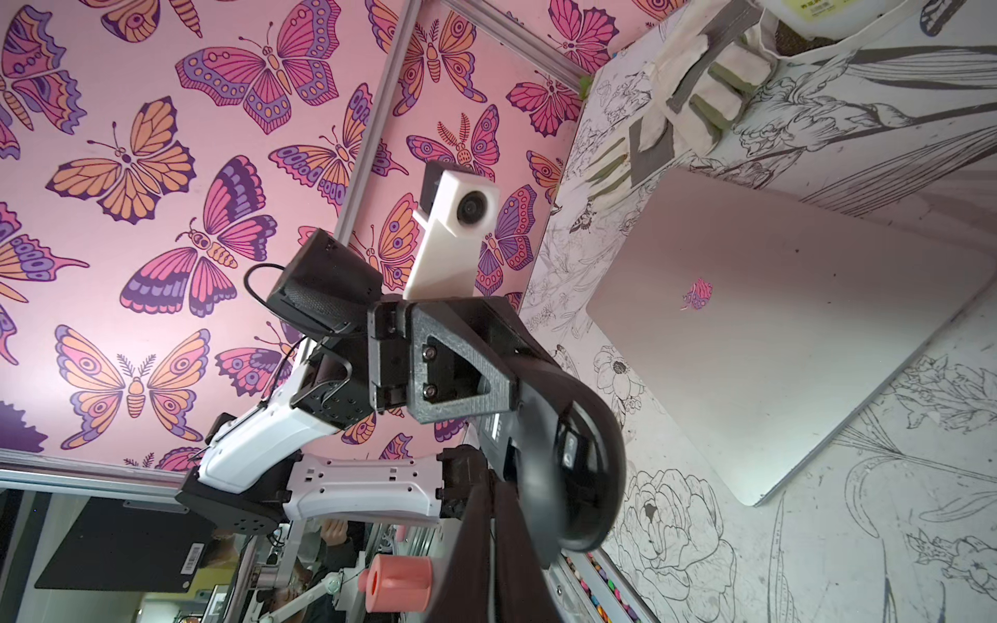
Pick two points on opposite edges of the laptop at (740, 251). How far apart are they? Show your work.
Real size ≈ 30.4 cm
Endpoints: (665, 174), (878, 392)
Size in the image = √((878 - 665)² + (392 - 174)²) = 305 px
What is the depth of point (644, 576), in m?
0.349
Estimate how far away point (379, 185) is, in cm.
72.5
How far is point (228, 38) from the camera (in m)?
0.618
